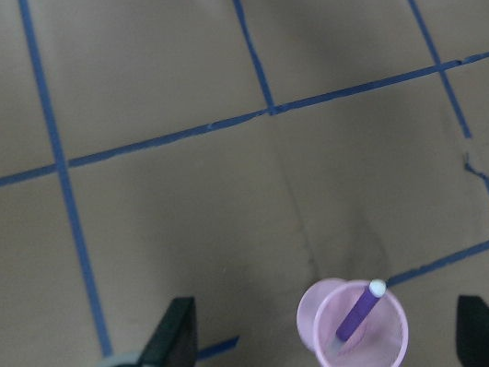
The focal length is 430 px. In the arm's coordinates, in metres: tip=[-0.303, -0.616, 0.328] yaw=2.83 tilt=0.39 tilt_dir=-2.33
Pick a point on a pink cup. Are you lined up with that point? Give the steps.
Pink cup: at (378, 344)
Going straight down, the gripper lands at: (255, 270)
Gap right in the picture ≈ 0.120 m
Gap up in the picture ≈ -0.074 m
Picture right, in the arm's axes = (cos(yaw), sin(yaw)) = (cos(2.83), sin(2.83)) = (-0.952, 0.307)
Picture up, in the arm's axes = (-sin(yaw), cos(yaw)) = (-0.307, -0.952)
Move = gap right · picture right + gap up · picture up = 0.120 · (-0.952, 0.307) + (-0.074) · (-0.307, -0.952) = (-0.092, 0.107) m
Target = tip + move = (-0.303, -0.616) + (-0.092, 0.107) = (-0.395, -0.509) m
Distance to move = √((-0.092)² + 0.107²) = 0.141 m
Lined up (within 0.02 m)? 0.141 ≥ 0.02, so no
